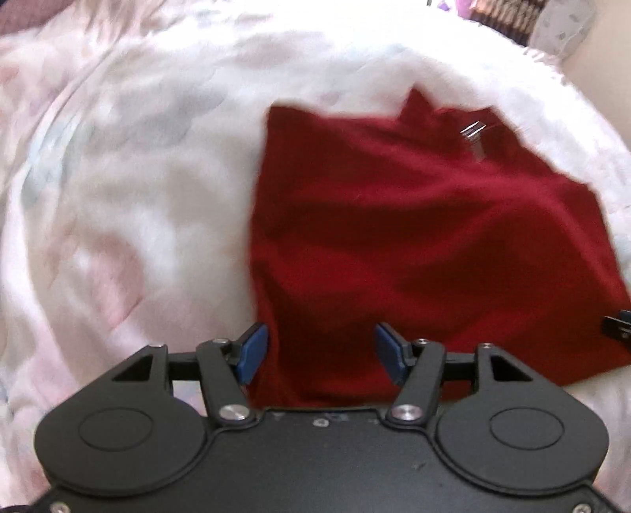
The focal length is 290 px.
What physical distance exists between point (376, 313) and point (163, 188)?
19.5 cm

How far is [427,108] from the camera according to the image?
0.298 metres

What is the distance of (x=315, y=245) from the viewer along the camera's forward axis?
8.01 inches

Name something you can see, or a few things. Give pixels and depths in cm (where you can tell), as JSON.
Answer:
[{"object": "fluffy white blanket", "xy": [138, 197], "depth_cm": 20.9}, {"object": "beige wall", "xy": [607, 71]}, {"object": "dark red garment", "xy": [414, 236], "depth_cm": 21.2}]

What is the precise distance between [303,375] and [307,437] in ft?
0.380

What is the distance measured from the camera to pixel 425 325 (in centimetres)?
17.9

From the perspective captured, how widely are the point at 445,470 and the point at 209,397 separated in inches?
2.28

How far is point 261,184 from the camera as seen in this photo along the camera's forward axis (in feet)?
0.731

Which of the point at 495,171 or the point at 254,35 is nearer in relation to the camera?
the point at 495,171

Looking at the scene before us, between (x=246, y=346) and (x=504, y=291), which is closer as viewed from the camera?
(x=246, y=346)

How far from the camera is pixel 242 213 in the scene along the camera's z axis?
213 mm

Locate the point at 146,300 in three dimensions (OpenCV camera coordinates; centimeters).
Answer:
(-11.8, 2.9, 16.9)

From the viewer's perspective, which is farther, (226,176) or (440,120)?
(440,120)

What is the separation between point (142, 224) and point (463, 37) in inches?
38.75

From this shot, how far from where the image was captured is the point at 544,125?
0.395 metres

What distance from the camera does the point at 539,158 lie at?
0.293 metres

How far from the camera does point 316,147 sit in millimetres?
238

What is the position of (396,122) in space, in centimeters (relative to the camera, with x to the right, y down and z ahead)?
(8.0, -14.6, 28.7)
